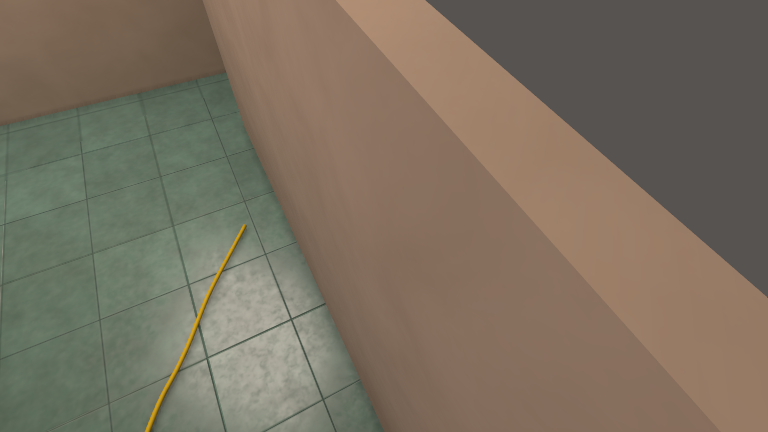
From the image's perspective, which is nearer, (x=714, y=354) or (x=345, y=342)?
(x=714, y=354)

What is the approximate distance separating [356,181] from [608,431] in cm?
47.8

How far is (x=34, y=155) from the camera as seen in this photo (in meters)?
2.63

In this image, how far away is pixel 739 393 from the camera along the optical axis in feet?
0.69

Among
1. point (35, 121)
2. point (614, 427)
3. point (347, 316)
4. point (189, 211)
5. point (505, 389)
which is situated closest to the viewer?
point (614, 427)

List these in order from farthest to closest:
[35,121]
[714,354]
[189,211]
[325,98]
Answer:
1. [35,121]
2. [189,211]
3. [325,98]
4. [714,354]

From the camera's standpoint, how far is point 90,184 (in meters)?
2.51

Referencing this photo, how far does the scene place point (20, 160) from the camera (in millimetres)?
2596

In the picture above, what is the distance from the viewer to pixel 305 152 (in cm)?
97.7

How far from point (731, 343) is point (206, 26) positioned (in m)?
3.51

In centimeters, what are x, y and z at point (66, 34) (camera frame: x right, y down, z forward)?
(-216.5, -123.8, 255.8)

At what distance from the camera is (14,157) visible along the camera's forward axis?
102.72 inches

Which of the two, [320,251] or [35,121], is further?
[35,121]

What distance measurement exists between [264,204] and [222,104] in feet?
3.67

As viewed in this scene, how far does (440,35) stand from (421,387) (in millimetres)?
654

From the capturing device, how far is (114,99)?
3.00 meters

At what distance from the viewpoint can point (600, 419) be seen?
284 millimetres

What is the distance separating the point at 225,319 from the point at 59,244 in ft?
3.83

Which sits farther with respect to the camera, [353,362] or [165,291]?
[165,291]

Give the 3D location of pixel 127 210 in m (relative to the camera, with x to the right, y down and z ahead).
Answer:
(-1.642, -0.035, 2.401)

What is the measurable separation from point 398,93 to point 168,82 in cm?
341.1

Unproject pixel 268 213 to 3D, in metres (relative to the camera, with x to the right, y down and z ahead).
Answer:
(-0.751, -0.016, 2.440)

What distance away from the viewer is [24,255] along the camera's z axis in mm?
2187
